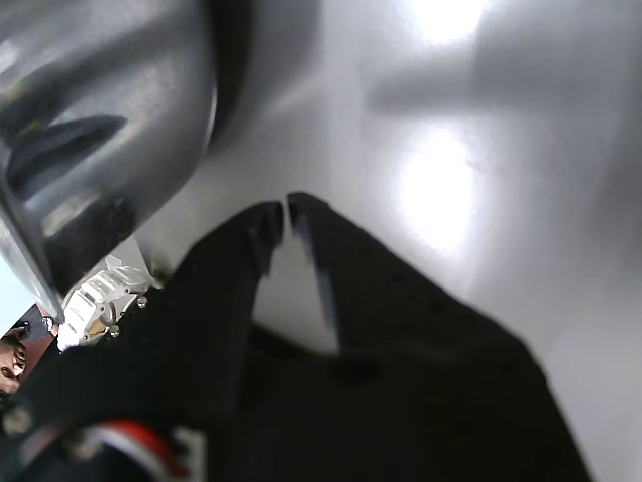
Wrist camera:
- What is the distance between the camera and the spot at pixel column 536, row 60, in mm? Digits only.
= 90
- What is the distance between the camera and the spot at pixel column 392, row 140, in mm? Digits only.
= 136
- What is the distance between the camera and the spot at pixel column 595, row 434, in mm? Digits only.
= 154
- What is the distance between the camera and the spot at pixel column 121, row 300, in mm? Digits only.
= 296
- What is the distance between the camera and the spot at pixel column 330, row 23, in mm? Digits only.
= 119
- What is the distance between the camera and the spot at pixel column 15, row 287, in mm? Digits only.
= 474
